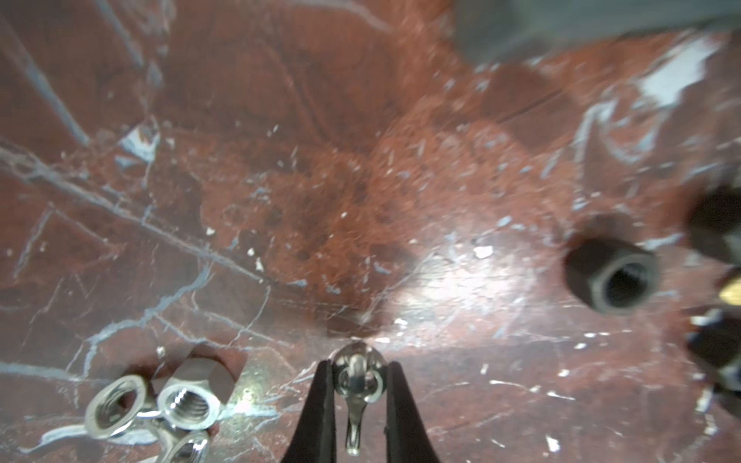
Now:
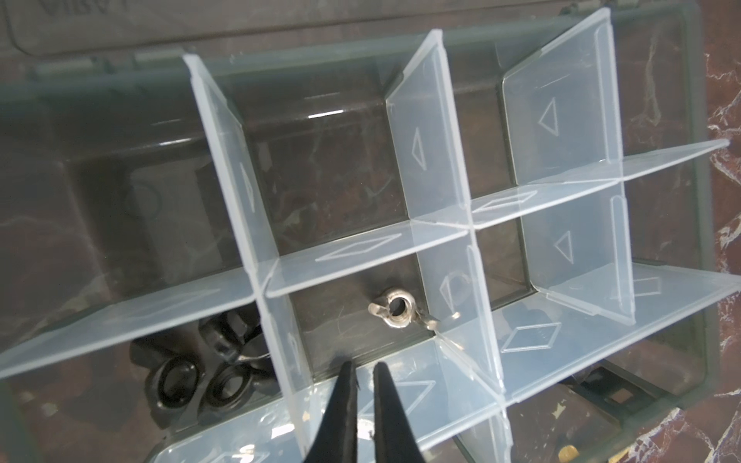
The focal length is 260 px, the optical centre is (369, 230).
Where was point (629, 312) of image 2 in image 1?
out of view
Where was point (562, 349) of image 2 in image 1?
out of view
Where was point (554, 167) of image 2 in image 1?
out of view
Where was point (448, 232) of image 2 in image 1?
out of view
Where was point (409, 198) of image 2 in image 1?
out of view
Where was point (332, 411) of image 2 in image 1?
on the gripper
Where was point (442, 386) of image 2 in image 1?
out of view
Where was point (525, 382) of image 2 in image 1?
out of view
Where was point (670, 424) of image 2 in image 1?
out of view
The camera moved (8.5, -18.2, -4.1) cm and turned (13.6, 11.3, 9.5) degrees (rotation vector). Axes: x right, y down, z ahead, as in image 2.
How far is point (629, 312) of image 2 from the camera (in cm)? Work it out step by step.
Match in image 1: out of view, so can't triangulate
Depth by eye ≈ 11.6 cm
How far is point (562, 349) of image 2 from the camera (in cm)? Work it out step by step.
Match in image 1: out of view, so can't triangulate
Depth by eye ≈ 11.4 cm
